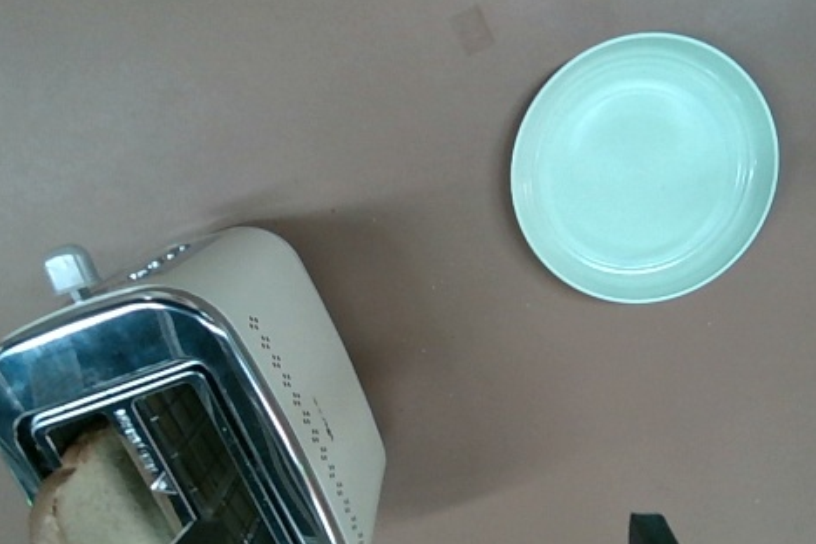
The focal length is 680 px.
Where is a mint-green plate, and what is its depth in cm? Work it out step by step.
Position in the image: (642, 176)
Edge pixels: (645, 34), (645, 302)
Apparent span = 302 − 34 = 268 px
Real span ≈ 20.0 cm
Distance = focal length × real span ÷ apparent span = 680 × 20.0 ÷ 268 = 50.7 cm
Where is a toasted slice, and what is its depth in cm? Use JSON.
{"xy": [100, 529], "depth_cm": 35.7}
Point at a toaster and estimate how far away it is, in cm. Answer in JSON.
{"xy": [204, 351], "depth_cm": 35.4}
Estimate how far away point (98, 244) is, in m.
0.520
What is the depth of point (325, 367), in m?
0.470
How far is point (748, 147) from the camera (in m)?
0.504
